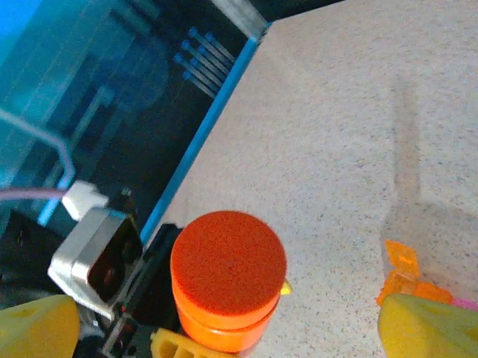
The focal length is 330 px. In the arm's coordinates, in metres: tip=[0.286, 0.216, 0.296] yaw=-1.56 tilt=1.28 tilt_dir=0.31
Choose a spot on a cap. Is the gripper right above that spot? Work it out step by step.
Cap: at (227, 261)
Going straight down, the gripper lands: below the image
Error right in the image ≈ -0.024 m
Error up in the image ≈ 0.033 m
Image right, in the arm's axes = (cos(yaw), sin(yaw)) = (cos(-1.56), sin(-1.56)) = (0.011, -1.000)
Image up, in the arm's axes = (-sin(yaw), cos(yaw)) = (1.000, 0.011)
Move = error right × image right + error up × image up = -0.024 × (0.011, -1.000) + 0.033 × (1.000, 0.011) = (0.033, 0.024) m
Goal = tip + move = (0.286, 0.216) + (0.033, 0.024) = (0.319, 0.240) m
Length of the move = √(0.033² + 0.024²) = 0.041 m
Lined up (within 0.02 m)? 0.041 ≥ 0.02, so no
